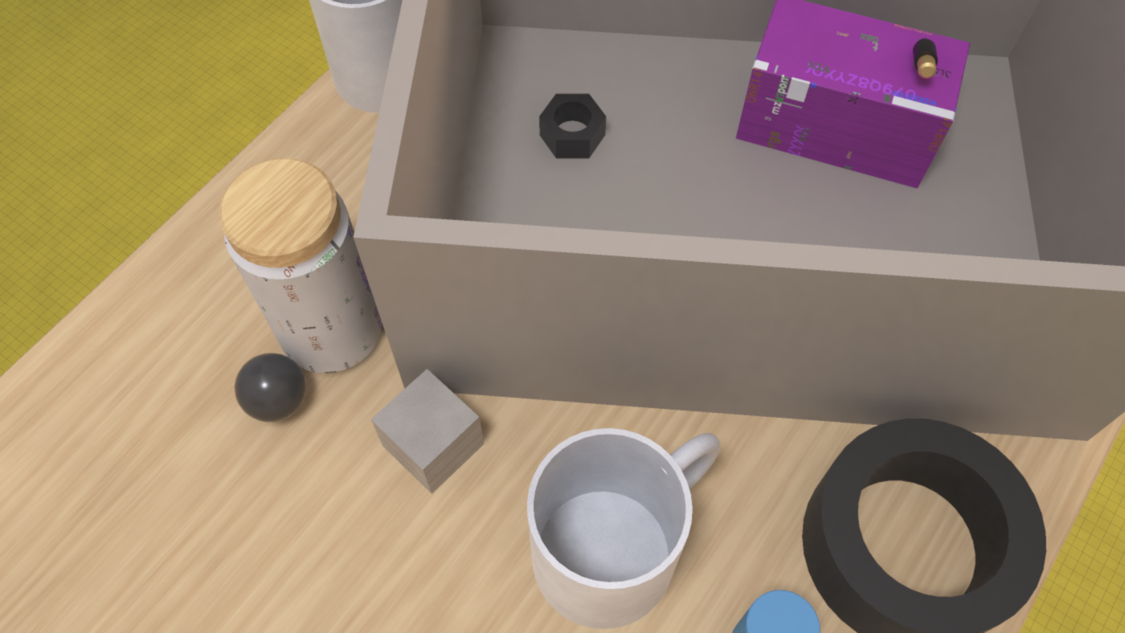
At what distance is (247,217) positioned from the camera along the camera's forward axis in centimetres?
50.3

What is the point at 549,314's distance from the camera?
0.511 meters

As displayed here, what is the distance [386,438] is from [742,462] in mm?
202

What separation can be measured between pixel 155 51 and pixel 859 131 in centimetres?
166.2

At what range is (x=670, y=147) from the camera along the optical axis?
27.16 inches

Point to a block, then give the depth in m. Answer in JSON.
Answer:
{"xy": [429, 430], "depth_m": 0.554}

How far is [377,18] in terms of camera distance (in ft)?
2.070

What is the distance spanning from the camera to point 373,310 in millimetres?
596

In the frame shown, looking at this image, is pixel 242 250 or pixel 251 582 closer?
pixel 242 250

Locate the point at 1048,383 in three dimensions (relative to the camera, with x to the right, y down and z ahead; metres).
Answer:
(0.252, 0.035, 0.534)

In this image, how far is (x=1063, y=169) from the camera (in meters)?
0.624

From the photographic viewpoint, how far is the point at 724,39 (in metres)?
0.734

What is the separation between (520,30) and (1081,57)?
0.366 m

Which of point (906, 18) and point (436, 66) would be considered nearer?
point (436, 66)

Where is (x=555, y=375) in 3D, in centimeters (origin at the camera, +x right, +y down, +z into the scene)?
(-0.4, 3.3, 57.5)

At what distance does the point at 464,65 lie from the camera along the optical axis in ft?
2.197

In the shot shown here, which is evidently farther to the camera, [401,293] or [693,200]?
[693,200]

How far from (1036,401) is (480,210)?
0.348 m
